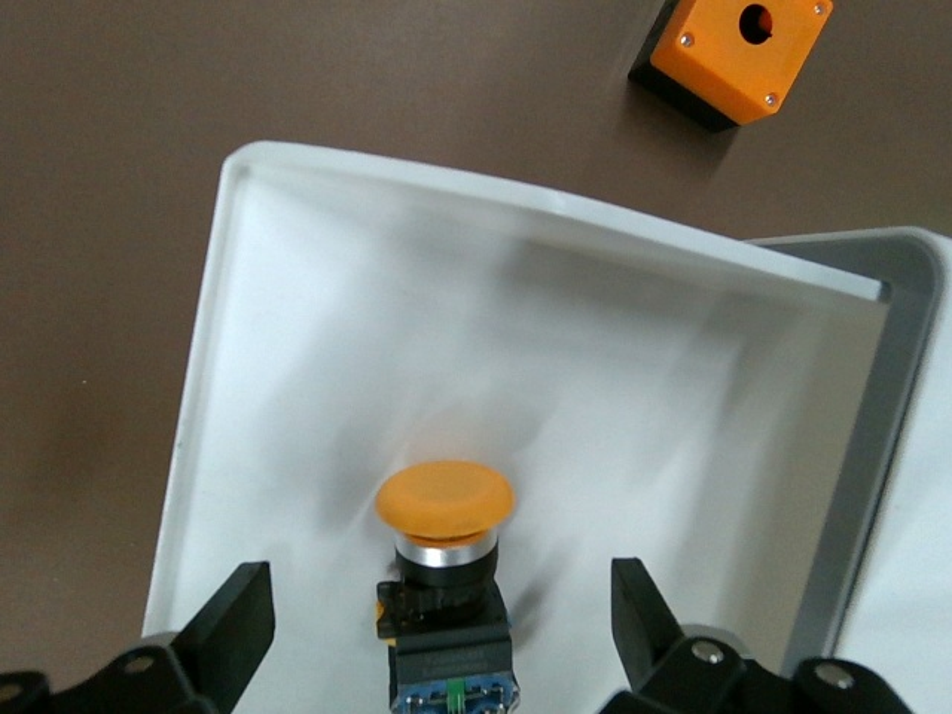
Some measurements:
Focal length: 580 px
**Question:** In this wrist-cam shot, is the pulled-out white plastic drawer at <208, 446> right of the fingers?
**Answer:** No.

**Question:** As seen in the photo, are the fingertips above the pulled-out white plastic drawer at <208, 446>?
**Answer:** No.

